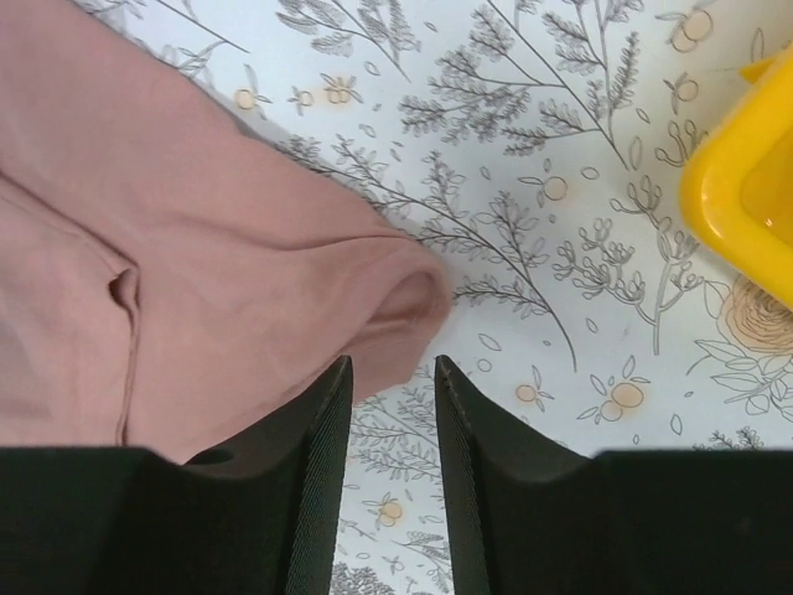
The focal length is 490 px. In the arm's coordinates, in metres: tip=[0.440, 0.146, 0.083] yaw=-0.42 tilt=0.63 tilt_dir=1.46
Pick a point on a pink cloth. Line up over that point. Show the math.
Pink cloth: at (188, 273)
Spot straight below the gripper: (426, 309)
Offset right in the image ~ -0.114 m
Offset up in the image ~ 0.010 m
Image right, in the arm's axes = (cos(yaw), sin(yaw)) = (cos(-0.42), sin(-0.42)) = (0.913, -0.408)
Image up, in the arm's axes = (-sin(yaw), cos(yaw)) = (0.408, 0.913)
Move = offset right * image right + offset up * image up = -0.114 * (0.913, -0.408) + 0.010 * (0.408, 0.913) = (-0.100, 0.056) m
New position = tip + move = (0.440, 0.146) + (-0.100, 0.056) = (0.340, 0.202) m
Distance to move = sqrt((-0.100)**2 + 0.056**2) = 0.115 m
Lined up to begin with (within 0.02 m)? 0.115 >= 0.02, so no
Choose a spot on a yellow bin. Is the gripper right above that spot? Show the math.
Yellow bin: at (736, 189)
Spot straight below the gripper: (426, 309)
Offset right in the image ~ 0.088 m
Offset up in the image ~ 0.055 m
Image right, in the arm's axes = (cos(yaw), sin(yaw)) = (cos(-0.42), sin(-0.42)) = (0.913, -0.408)
Image up, in the arm's axes = (-sin(yaw), cos(yaw)) = (0.408, 0.913)
Move = offset right * image right + offset up * image up = 0.088 * (0.913, -0.408) + 0.055 * (0.408, 0.913) = (0.103, 0.014) m
New position = tip + move = (0.440, 0.146) + (0.103, 0.014) = (0.543, 0.160) m
Distance to move = sqrt(0.103**2 + 0.014**2) = 0.104 m
Lined up (within 0.02 m)? 0.104 >= 0.02, so no
